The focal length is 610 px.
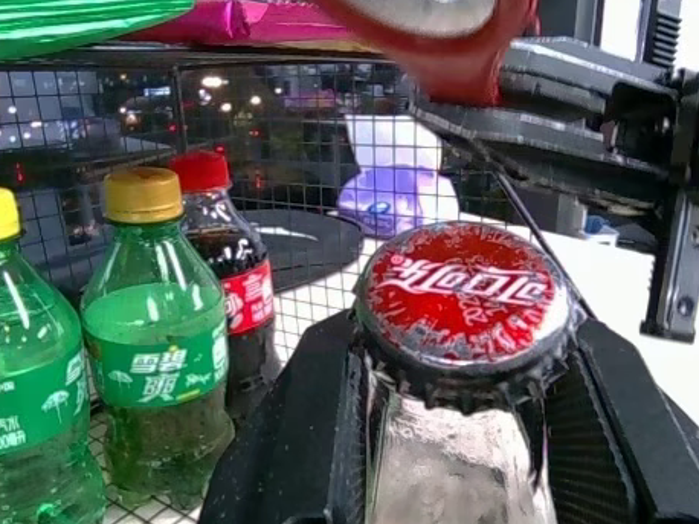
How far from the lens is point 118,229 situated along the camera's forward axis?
0.276 m

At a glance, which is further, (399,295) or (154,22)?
(154,22)

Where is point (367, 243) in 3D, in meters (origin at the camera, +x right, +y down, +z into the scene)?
(0.023, -0.022, 0.752)

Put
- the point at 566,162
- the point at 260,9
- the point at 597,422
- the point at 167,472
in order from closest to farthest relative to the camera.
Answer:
the point at 597,422 → the point at 566,162 → the point at 260,9 → the point at 167,472

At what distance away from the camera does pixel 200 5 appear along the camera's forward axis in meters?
0.197

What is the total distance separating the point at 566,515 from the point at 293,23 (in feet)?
0.648

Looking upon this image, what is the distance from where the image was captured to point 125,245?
272mm

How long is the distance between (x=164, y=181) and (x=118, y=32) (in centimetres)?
10.4

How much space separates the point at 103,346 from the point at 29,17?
0.154 meters

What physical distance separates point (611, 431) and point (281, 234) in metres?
0.645

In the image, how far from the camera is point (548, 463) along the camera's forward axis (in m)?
0.082

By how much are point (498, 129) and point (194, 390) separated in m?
0.198

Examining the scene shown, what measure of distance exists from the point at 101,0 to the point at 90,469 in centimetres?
21.2

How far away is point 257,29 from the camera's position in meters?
0.213

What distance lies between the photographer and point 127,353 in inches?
10.48

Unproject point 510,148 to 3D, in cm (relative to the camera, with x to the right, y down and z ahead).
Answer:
(3.8, -2.6, 14.0)

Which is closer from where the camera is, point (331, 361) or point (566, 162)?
point (331, 361)

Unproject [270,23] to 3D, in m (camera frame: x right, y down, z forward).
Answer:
(-0.027, -0.083, 0.218)

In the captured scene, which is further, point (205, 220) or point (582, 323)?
point (205, 220)

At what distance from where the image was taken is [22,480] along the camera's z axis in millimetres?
251

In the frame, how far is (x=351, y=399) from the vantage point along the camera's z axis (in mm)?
77

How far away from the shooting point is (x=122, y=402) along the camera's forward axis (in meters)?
0.275

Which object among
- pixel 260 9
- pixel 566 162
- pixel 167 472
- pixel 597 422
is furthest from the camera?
pixel 167 472
